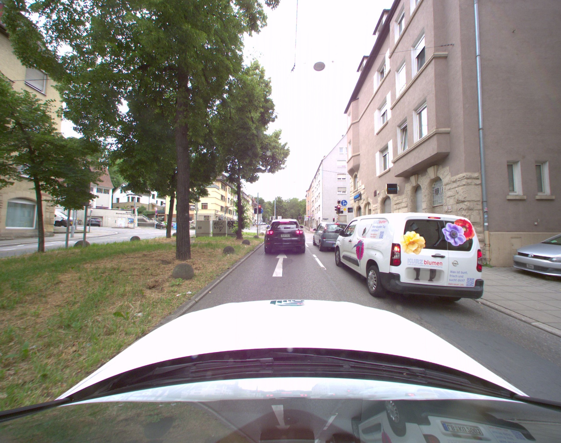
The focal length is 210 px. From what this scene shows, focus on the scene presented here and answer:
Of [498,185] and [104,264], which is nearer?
[104,264]

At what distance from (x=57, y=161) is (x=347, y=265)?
32.2 feet

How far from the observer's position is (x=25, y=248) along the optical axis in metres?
11.0

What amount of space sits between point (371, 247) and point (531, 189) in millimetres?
7973

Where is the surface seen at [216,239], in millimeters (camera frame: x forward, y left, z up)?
(14371, 4668, -1296)

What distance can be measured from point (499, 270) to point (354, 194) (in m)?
15.0

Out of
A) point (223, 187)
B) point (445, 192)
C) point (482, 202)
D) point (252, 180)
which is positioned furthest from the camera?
point (223, 187)

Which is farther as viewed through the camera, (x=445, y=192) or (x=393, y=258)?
(x=445, y=192)

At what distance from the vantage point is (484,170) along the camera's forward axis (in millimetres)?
7713

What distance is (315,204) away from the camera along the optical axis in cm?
5319

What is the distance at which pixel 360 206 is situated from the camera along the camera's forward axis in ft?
66.3

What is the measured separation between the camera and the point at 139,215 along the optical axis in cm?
5038

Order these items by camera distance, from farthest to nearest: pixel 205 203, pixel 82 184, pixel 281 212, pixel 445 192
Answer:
pixel 281 212 → pixel 205 203 → pixel 445 192 → pixel 82 184

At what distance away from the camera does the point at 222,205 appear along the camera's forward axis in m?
57.3

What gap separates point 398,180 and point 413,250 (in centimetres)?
1041

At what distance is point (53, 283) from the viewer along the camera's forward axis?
4.22m

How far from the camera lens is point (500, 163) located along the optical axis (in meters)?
7.81

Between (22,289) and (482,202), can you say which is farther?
(482,202)

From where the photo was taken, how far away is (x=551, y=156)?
7797 millimetres

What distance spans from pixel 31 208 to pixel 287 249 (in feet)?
65.2

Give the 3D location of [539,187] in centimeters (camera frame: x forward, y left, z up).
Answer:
(787, -957, 120)

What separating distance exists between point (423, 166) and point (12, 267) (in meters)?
14.9

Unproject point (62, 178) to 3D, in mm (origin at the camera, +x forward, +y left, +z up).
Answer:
(6785, 7164, 1319)
